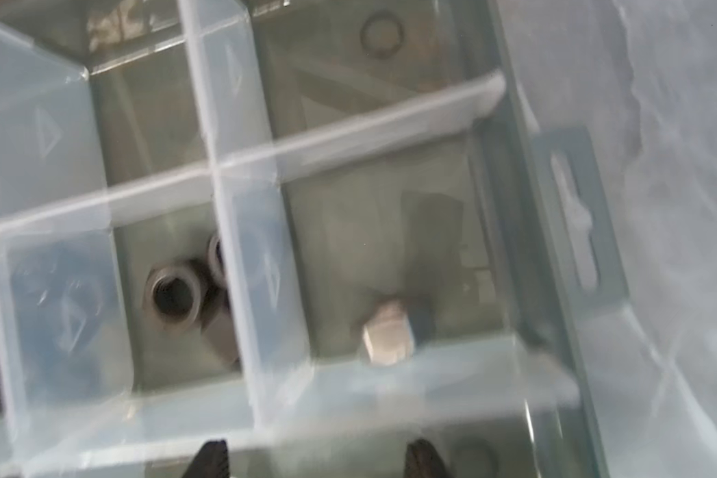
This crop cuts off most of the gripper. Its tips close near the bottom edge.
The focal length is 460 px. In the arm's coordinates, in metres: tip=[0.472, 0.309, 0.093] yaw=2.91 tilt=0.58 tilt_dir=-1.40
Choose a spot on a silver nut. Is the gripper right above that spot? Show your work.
Silver nut: at (387, 339)
Going straight down, the gripper lands at: (326, 435)
Offset right in the image ≈ 0.011 m
Offset up in the image ≈ 0.015 m
Image right, in the arm's axes = (cos(yaw), sin(yaw)) = (cos(2.91), sin(2.91)) = (-0.973, 0.230)
Image up, in the arm's axes = (-sin(yaw), cos(yaw)) = (-0.230, -0.973)
Move = offset right × image right + offset up × image up = 0.011 × (-0.973, 0.230) + 0.015 × (-0.230, -0.973) = (-0.014, -0.012) m
Target = tip + move = (0.472, 0.309) + (-0.014, -0.012) = (0.458, 0.297) m
Distance to move = √((-0.014)² + (-0.012)²) = 0.018 m
Lined up (within 0.02 m)? 0.018 < 0.02, so yes
